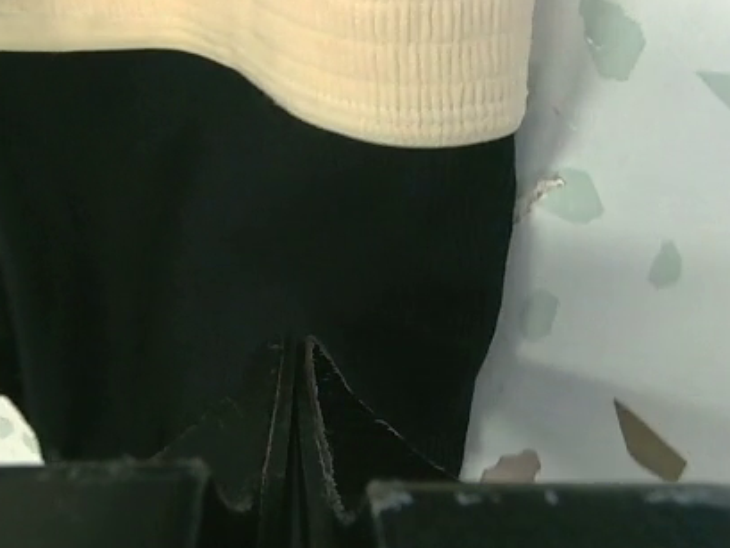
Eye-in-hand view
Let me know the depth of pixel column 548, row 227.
~14.1 cm
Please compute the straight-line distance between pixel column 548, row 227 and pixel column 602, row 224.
~1.0 cm
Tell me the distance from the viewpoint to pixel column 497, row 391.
~15.7 cm
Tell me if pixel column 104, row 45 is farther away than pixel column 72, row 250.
nope
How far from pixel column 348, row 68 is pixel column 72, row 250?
~11.3 cm
